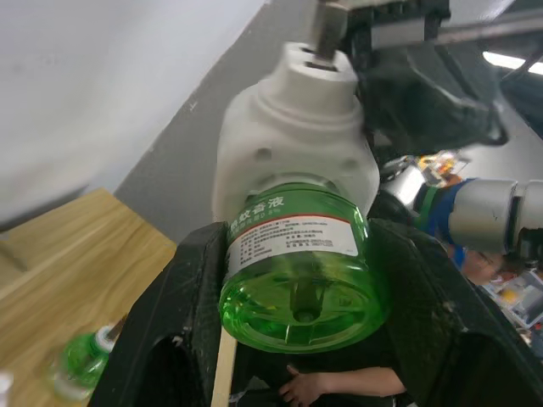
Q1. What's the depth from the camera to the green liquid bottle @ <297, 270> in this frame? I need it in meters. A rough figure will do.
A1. 0.07 meters.

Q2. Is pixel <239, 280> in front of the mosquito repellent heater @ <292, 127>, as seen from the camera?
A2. Yep.

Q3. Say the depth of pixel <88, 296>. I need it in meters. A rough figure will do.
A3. 0.34 meters.

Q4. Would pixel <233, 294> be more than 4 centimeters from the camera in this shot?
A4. Yep.

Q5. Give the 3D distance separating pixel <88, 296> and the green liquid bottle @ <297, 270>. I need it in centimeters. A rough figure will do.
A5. 34 centimeters.

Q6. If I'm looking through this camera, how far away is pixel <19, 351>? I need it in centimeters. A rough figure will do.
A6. 25 centimeters.

